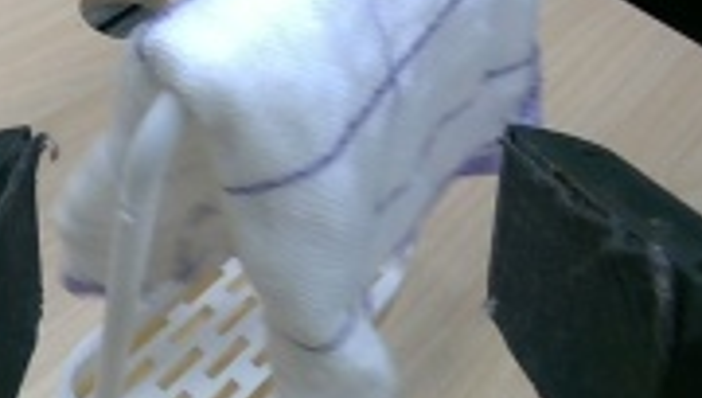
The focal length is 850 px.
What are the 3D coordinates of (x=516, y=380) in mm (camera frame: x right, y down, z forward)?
(63, 71, 359)

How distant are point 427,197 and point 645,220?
16.7 centimetres

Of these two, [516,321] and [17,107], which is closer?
[516,321]

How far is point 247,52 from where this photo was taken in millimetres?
144

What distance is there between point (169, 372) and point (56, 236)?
79mm

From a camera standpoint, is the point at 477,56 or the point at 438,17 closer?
the point at 438,17

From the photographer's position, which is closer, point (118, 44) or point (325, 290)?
point (325, 290)

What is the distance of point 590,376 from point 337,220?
0.281 feet

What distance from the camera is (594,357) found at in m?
0.087

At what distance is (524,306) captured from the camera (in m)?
0.100

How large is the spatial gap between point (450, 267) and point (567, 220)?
0.296 meters

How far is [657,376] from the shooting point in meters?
0.078

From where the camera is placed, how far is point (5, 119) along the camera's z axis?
0.366m

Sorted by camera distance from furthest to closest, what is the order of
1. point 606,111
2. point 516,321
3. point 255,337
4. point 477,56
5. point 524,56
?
point 606,111 → point 255,337 → point 524,56 → point 477,56 → point 516,321

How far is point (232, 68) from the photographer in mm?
143

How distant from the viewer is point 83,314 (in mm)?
321

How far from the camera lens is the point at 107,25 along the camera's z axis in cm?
42.4

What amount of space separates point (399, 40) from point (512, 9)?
0.061 metres

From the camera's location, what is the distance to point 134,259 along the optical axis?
0.578ft

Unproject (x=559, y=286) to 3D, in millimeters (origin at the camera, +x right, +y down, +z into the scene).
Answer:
(21, 9, 92)

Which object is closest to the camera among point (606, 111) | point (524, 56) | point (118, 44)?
point (524, 56)

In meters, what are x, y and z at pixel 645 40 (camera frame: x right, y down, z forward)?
(0.168, -0.093, 0.521)

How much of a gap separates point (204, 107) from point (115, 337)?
0.081 meters
